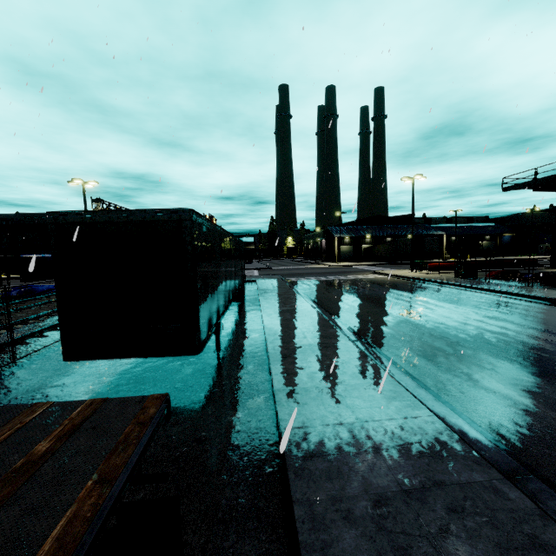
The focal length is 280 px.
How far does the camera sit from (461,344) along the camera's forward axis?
8.44m

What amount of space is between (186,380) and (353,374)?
4130 mm

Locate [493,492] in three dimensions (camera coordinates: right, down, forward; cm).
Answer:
(238, 236, 306)

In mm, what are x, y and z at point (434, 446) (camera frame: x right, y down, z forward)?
(2132, 2297, 3779)

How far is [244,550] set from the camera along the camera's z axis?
117 inches

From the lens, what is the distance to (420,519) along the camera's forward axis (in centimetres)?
277

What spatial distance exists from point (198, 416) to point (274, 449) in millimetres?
1793

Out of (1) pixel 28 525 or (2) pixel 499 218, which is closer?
(1) pixel 28 525

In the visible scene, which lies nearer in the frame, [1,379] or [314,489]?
[314,489]

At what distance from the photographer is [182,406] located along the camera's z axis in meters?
5.86

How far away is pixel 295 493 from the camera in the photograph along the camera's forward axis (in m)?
3.12

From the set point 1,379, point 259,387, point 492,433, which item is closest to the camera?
point 492,433

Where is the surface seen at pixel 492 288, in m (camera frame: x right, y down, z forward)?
(13.17, 0.67, 17.09)

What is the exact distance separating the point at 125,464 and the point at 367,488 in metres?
2.60

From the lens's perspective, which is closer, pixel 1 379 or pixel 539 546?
pixel 539 546

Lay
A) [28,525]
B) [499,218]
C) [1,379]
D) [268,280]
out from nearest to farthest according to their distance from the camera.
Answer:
[28,525] < [1,379] < [268,280] < [499,218]

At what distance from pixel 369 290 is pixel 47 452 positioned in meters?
19.6

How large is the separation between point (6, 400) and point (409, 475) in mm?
8291

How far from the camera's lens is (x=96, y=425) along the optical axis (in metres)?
2.60

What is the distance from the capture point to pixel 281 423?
4.40 m

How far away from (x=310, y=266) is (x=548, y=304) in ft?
135

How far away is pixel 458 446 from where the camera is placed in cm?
378

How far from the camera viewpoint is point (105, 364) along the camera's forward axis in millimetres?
8281
